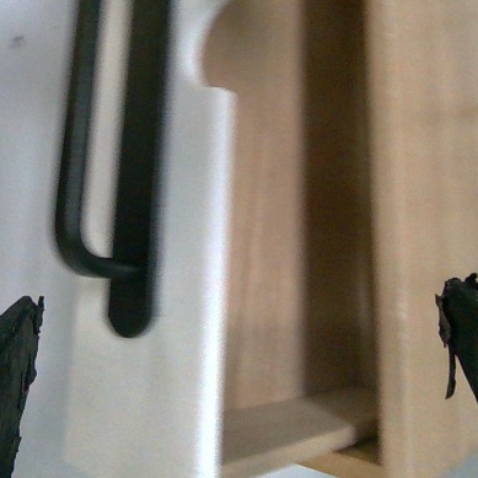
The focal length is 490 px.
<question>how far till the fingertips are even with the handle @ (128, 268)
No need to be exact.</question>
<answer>Roughly 6 centimeters.</answer>
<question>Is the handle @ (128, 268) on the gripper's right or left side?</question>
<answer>Left!</answer>
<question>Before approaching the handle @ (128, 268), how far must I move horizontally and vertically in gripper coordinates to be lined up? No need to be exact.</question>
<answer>3 centimeters to the left, 4 centimeters down.</answer>
